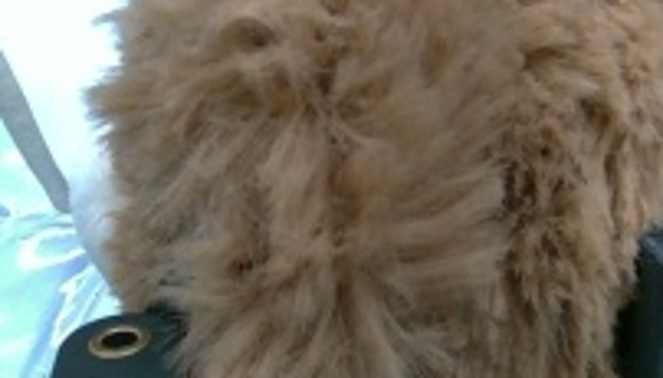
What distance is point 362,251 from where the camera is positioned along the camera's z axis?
7.2 cm

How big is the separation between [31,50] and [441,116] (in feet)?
1.487

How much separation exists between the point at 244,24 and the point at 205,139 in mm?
12

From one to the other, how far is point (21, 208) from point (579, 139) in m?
0.364

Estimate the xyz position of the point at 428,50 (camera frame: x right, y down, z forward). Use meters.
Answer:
(0.010, -0.014, 0.073)

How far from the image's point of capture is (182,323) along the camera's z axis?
0.253 ft

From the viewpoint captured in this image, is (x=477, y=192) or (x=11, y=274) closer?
(x=477, y=192)

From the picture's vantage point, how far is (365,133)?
0.071 metres

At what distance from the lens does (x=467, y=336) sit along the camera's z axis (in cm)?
7.6

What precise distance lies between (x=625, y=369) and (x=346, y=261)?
0.036 metres

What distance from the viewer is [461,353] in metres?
0.076

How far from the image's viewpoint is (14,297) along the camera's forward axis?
1.153ft

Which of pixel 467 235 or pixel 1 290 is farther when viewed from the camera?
pixel 1 290

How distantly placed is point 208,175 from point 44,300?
308 mm

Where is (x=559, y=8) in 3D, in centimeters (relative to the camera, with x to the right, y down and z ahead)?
(2.6, -2.0, 7.8)

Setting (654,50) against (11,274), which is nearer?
(654,50)

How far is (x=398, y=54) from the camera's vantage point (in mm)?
72

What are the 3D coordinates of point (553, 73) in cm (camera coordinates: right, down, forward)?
(2.4, -1.3, 7.6)

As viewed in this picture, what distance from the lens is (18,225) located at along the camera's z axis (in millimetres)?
378

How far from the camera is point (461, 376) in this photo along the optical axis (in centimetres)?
7.6

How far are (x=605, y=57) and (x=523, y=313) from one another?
0.097ft
